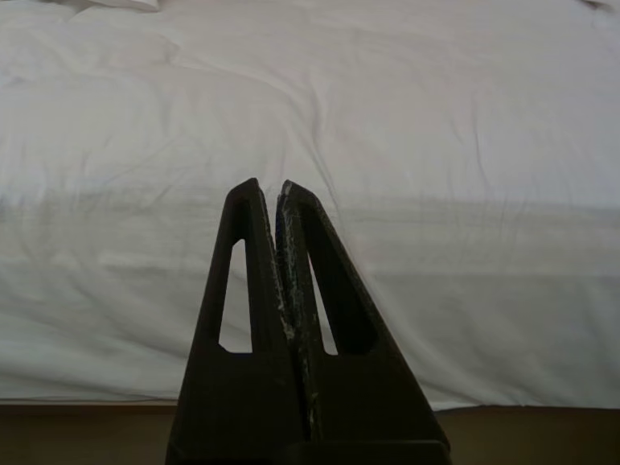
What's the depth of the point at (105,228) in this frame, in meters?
About 0.39 m.
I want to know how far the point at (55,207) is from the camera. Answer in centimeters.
About 38 cm.
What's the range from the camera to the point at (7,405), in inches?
About 19 in.
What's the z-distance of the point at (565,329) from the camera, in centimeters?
About 48 cm.
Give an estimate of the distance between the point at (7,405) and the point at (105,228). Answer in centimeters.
About 23 cm.
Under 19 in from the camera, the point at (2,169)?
Yep.
